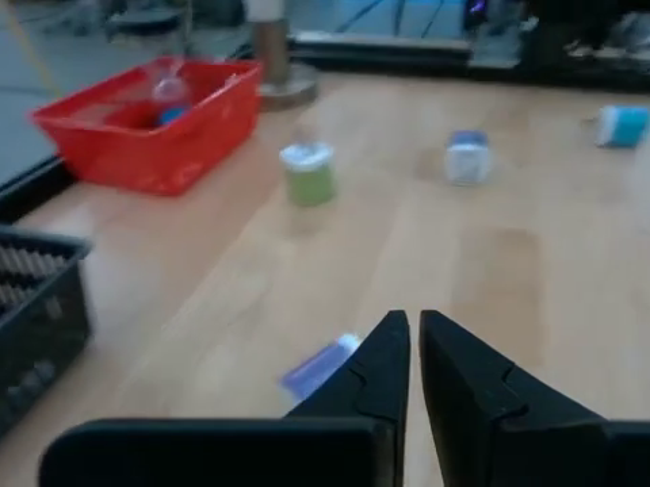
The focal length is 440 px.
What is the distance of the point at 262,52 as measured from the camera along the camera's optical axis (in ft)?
1.480

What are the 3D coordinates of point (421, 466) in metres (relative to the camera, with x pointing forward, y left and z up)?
(0.165, -0.037, -0.086)

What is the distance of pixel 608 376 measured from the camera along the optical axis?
185 mm

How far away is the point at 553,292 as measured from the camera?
0.749 ft

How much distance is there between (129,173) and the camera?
0.330 meters

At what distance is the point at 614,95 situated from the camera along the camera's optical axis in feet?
1.428

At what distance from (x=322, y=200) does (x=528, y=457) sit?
27.5 centimetres

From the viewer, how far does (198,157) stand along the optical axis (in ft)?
1.128

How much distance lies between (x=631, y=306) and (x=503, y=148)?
186 millimetres

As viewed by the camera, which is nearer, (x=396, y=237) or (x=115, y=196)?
(x=396, y=237)

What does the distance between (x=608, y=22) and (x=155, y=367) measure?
56.6 centimetres

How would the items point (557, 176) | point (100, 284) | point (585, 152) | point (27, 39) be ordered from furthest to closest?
point (27, 39) → point (585, 152) → point (557, 176) → point (100, 284)

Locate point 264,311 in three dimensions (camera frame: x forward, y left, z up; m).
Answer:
(0.238, 0.031, -0.036)

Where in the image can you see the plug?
[325, 364]

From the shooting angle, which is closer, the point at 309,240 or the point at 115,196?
the point at 309,240

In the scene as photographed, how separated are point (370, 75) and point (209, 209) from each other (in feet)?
1.004

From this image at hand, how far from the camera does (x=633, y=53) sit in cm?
47.3

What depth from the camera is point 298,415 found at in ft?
0.194
